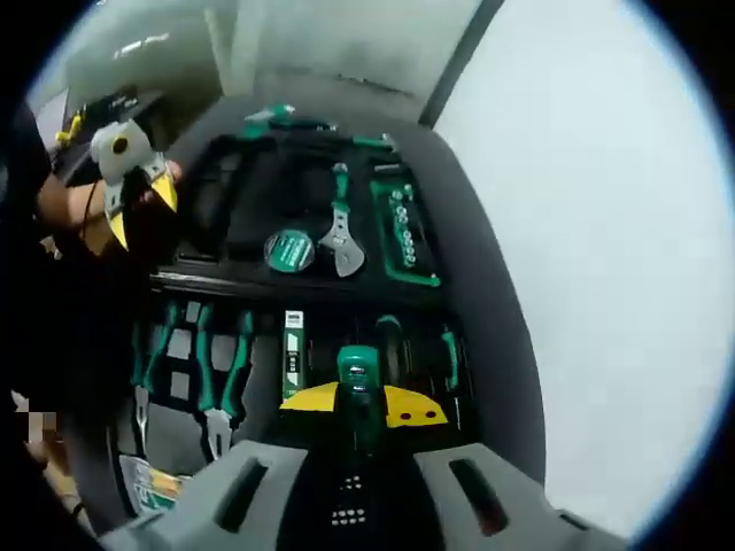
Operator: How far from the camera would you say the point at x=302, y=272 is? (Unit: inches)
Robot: Around 9.3 in.
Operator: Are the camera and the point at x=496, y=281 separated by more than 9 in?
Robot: Yep
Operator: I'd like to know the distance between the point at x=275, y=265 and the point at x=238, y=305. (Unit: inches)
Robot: 2.1 in or so.
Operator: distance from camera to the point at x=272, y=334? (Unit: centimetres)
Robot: Maybe 19.9 cm.
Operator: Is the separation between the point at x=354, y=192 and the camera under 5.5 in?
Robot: Nope
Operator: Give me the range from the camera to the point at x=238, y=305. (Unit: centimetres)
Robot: The point at x=238, y=305 sits about 20.1 cm away.
